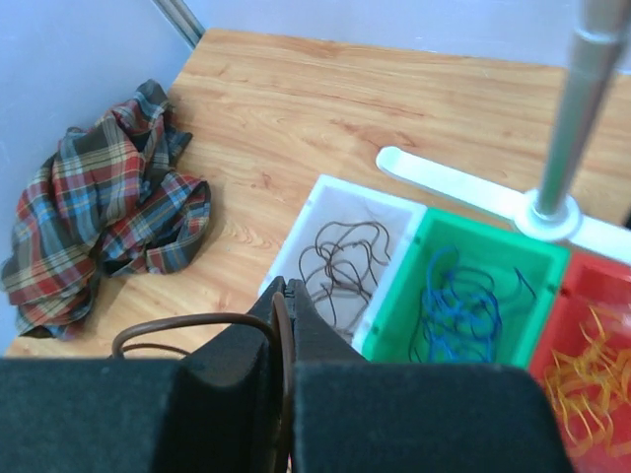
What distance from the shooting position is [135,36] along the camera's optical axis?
695 mm

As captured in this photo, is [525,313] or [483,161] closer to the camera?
[525,313]

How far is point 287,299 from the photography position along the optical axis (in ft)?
0.403

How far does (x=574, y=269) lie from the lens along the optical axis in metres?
0.330

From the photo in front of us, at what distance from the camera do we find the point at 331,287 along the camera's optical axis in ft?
1.569

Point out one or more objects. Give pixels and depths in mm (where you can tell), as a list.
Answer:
- white bin (317, 202): 446 mm
- red bin (601, 281): 330 mm
- green bin (550, 258): 341 mm
- thin dark brown cable (187, 323)

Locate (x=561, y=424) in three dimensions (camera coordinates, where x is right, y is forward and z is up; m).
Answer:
(0.201, 0.348, -0.153)

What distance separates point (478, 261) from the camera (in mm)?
413

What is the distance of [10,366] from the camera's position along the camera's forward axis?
1.32 inches

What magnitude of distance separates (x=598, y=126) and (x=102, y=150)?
586 millimetres

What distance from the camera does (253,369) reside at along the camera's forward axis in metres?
0.070

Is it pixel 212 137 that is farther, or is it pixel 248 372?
pixel 212 137

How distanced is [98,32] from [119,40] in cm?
3.7

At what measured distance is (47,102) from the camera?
618mm

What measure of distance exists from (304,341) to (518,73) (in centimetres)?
52.0

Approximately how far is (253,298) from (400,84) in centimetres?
33.4

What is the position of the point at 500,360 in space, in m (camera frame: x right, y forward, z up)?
(0.168, 0.389, -0.113)

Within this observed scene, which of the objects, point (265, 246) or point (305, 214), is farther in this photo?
point (265, 246)
